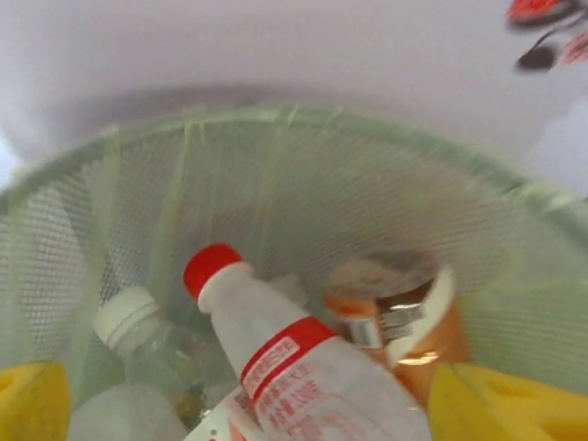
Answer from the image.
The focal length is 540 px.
(1) Camera distance of the spot at [538, 107]? In mm, please. Just the number.
Solution: 346
(2) If I'm looking through this camera, how far away is the spot at [50, 417]? In mm, please. Just the number.
Solution: 86
(3) Who's closer to the camera, the spot at [558, 243] or the spot at [243, 33]?
Solution: spot at [558, 243]
(4) Tell me the distance from the camera to the spot at [34, 318]. In mm, please. Just the number.
Solution: 246
